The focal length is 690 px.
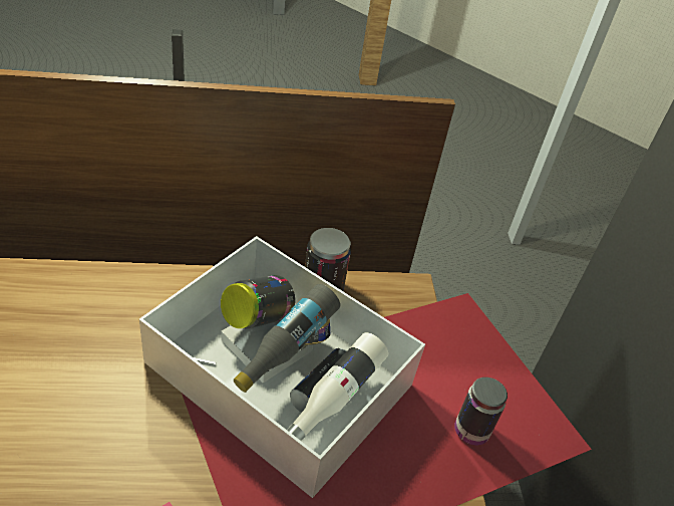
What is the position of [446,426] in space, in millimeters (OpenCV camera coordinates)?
(197, 311, 1244)

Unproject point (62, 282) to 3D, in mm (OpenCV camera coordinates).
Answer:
(-553, 60, 1378)

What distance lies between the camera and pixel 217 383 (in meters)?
1.117

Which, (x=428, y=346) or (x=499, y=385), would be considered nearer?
(x=499, y=385)

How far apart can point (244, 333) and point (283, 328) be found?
15.6 centimetres

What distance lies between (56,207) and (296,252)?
56.3 cm

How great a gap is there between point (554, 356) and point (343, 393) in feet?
2.490

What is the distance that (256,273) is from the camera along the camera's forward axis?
142.9 centimetres

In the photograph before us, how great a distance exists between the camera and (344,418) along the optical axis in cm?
122.5

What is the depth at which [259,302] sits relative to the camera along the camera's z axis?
121.8 cm

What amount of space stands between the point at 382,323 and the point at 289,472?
31.1cm

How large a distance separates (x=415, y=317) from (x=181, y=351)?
50.9 cm

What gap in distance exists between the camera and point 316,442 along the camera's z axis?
118.3 cm

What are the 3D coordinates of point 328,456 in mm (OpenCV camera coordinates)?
(-13, 312, 1060)

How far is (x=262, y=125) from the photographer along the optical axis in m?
1.436

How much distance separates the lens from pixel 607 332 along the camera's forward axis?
4.818ft

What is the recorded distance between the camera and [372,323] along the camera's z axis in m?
1.274

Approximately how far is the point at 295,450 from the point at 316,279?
35.5cm

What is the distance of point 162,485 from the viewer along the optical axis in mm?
1095
